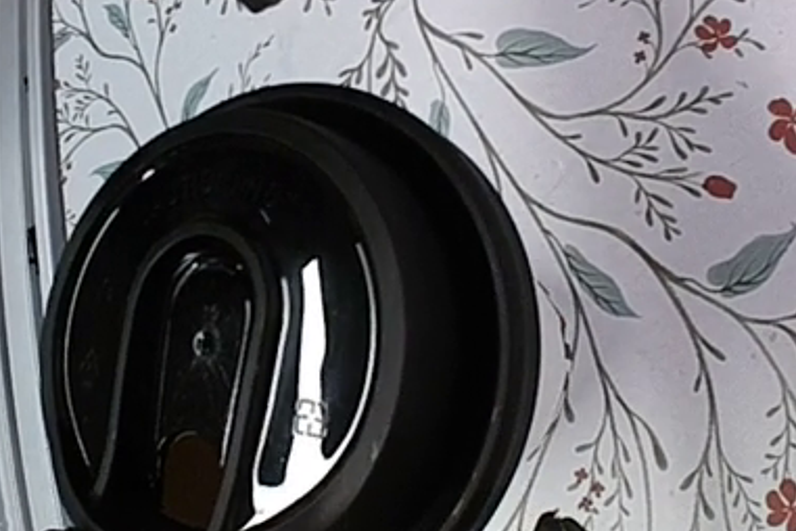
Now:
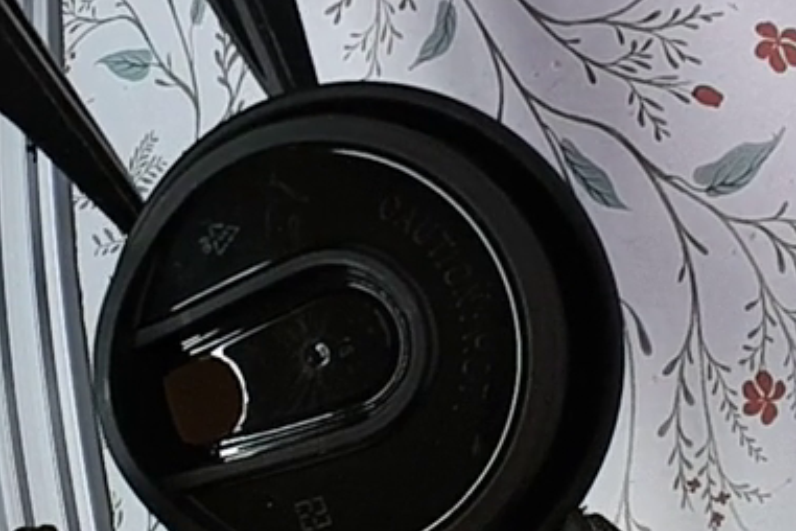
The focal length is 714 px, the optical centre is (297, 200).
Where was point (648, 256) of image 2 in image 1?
[661, 366]
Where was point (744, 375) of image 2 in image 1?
[768, 485]
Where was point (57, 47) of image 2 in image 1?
[53, 157]
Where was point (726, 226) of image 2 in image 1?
[743, 328]
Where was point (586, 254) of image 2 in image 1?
moved
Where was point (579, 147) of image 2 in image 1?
[584, 253]
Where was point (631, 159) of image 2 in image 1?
[641, 263]
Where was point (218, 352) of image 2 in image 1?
moved
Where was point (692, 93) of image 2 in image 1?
[703, 185]
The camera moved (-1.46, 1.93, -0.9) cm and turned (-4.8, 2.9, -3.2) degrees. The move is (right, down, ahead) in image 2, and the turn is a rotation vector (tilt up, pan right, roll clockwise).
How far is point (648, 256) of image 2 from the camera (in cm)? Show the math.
Same point in image 1: (661, 366)
Lens distortion: too large to triangulate
Depth by eye ≈ 19.1 cm
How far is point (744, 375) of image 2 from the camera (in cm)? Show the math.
Same point in image 1: (768, 485)
Lens distortion: too large to triangulate
Depth by eye ≈ 17.2 cm
